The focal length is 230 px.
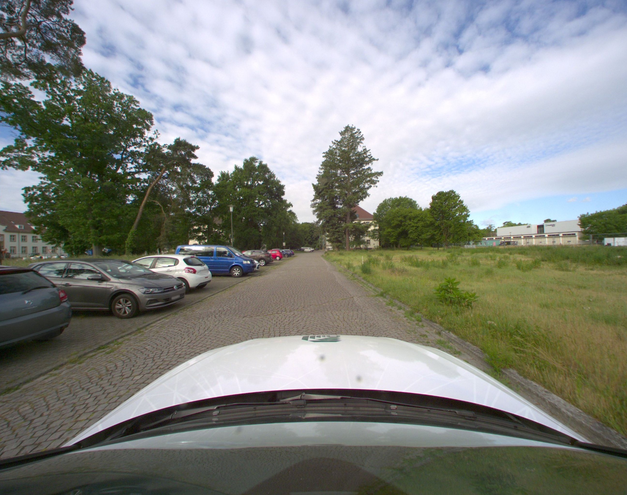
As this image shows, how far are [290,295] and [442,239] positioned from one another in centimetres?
4287

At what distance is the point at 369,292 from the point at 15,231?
122168mm

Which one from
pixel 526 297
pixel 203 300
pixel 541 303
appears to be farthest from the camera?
pixel 203 300

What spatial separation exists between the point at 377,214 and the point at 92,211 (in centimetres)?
7000

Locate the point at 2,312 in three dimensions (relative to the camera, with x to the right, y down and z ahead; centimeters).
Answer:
(-456, 95, 340)

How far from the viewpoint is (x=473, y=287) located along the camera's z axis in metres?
7.49

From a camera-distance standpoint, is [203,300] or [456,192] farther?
[456,192]

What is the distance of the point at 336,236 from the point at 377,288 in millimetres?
45447

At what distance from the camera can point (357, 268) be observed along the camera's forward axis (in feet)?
49.0

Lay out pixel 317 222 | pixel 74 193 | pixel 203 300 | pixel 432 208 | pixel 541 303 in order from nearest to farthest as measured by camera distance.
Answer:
pixel 541 303 → pixel 203 300 → pixel 74 193 → pixel 432 208 → pixel 317 222

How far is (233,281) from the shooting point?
12.0 m

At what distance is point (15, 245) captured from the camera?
76.9 meters

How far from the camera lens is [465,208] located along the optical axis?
4235cm

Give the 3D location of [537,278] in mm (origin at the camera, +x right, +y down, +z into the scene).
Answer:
(8558, 1247, 9160)

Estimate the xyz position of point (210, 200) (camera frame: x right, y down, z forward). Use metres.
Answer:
(-23.81, -9.91, 51.76)

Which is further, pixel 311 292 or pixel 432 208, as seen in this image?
pixel 432 208

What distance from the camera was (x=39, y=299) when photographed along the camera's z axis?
3880 mm

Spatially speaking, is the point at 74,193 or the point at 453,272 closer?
the point at 453,272

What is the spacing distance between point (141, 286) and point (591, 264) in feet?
64.7

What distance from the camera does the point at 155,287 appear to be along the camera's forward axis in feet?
19.7

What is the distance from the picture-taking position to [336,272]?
50.8 ft

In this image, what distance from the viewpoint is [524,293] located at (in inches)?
260

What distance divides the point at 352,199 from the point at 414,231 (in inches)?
645
